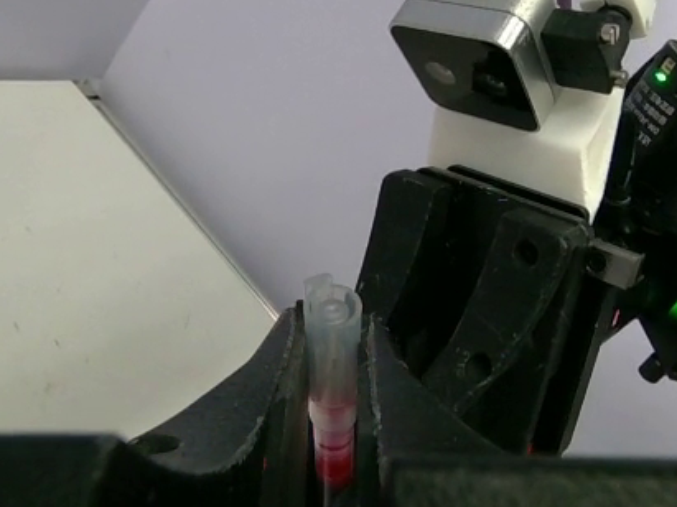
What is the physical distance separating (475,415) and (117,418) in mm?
459

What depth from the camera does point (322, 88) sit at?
78.2 cm

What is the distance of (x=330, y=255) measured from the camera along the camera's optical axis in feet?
2.724

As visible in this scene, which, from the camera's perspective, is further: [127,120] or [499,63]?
[127,120]

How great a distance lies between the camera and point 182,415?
8.9cm

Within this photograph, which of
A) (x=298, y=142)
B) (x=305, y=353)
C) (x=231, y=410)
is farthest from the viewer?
(x=298, y=142)

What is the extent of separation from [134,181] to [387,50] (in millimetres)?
350

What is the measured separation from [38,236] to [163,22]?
35.5 cm

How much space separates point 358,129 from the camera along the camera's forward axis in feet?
2.544

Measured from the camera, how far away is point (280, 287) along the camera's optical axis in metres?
0.871

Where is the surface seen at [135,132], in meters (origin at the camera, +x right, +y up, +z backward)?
(-0.282, 0.169, -0.912)

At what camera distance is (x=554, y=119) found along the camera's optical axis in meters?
0.185

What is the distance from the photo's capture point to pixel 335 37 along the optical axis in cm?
76.0

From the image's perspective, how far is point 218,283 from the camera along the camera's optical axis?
789 mm

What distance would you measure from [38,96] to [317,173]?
13.81 inches

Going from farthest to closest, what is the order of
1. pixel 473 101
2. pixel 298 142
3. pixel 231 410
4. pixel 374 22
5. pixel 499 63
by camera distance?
pixel 298 142
pixel 374 22
pixel 473 101
pixel 499 63
pixel 231 410

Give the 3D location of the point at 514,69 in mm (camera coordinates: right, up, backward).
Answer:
(46, 48, -166)

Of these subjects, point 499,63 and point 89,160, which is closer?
point 499,63

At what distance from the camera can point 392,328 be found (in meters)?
0.197

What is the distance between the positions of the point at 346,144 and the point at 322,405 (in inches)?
26.22

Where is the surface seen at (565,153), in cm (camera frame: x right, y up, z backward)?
(6.6, 2.9, -18.3)

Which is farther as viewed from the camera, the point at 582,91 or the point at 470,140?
the point at 470,140

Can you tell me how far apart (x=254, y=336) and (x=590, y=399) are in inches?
15.71
